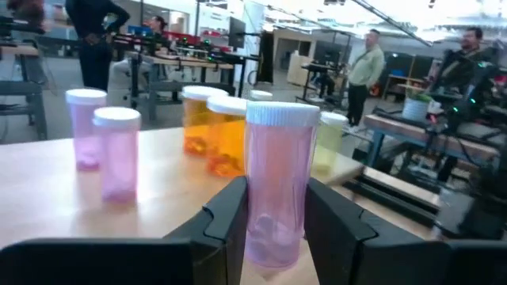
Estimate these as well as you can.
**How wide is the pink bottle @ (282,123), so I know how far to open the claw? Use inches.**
0.9in.

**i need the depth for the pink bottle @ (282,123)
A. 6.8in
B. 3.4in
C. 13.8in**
B

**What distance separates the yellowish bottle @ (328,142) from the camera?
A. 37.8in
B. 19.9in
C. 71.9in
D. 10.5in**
D

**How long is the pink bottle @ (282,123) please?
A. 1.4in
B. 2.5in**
B

